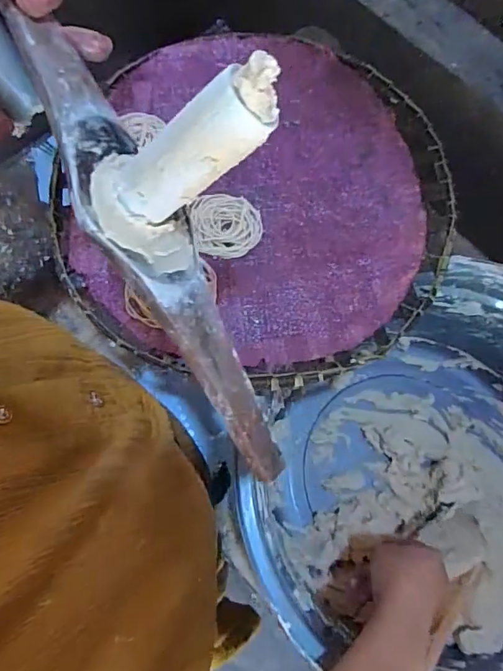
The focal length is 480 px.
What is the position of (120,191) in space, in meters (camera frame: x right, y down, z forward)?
(-0.065, -0.071, 0.235)

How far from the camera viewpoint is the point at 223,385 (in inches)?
10.07

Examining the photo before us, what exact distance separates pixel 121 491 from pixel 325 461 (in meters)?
0.376

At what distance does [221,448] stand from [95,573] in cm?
37.0

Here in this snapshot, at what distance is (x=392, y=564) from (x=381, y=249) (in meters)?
0.281

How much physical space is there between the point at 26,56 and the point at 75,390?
185 mm

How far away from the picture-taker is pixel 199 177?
220 millimetres

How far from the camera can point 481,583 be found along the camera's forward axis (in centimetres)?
52.1

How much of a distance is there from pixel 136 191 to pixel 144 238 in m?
0.024

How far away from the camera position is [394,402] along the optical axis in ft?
2.041

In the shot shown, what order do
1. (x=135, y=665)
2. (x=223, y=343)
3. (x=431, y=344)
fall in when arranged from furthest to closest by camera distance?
(x=431, y=344)
(x=223, y=343)
(x=135, y=665)

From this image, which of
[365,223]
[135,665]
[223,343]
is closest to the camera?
[135,665]

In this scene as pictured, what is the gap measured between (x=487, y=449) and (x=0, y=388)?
58.0 centimetres

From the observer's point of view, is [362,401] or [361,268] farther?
[362,401]

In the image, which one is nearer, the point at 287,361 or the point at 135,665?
the point at 135,665

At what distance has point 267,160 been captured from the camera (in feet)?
1.582

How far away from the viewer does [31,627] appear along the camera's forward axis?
0.188 meters

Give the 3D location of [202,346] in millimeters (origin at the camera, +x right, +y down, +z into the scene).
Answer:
(-26, 6, 254)

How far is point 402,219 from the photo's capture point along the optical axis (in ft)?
1.495

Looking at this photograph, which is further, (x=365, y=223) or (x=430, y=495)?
(x=430, y=495)

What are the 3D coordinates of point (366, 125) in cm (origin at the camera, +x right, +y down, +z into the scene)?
(11.9, -21.7, 49.4)

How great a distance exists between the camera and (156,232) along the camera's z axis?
0.251 metres

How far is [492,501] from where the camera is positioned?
56.5cm
